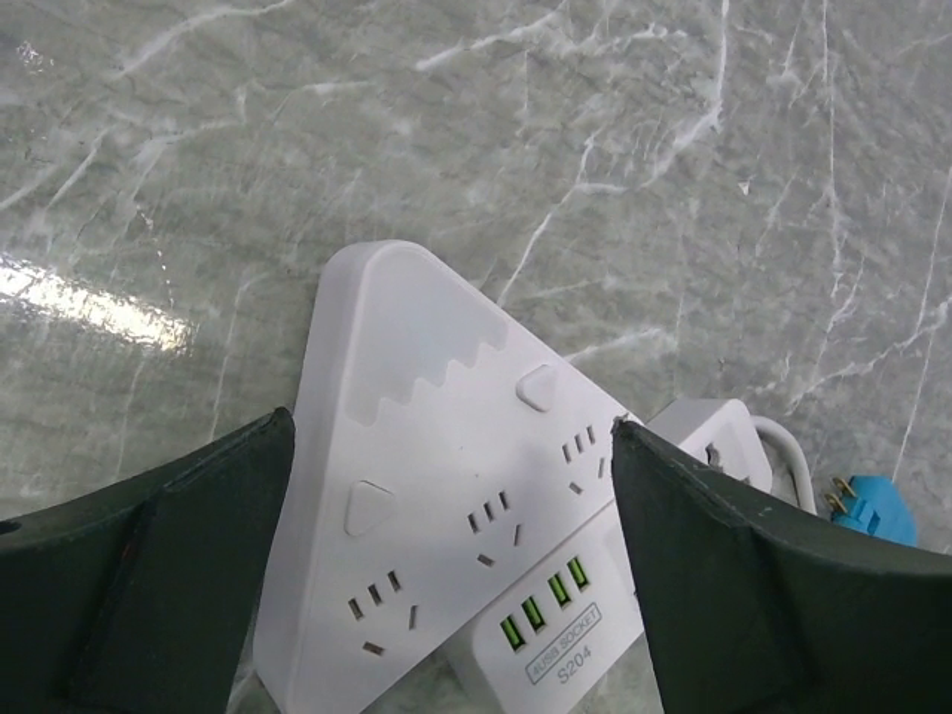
1. To slide the plug at (867, 506) horizontally in the image until it touches the white power strip at (454, 449), which way does the plug at (867, 506) move, left or right?
Left
2. Suppose a hand presses on the camera-view left side of the plug at (867, 506) and shoves it sideways; will the plug at (867, 506) go toward the gripper or away from the gripper?
Away from the gripper
3. Is it true that the plug at (867, 506) is closer to the camera than the white power strip at (454, 449)?
No
4. Suppose a person claims the plug at (867, 506) is closer to the lens than the white power strip at (454, 449). Is that person right or wrong?
Wrong
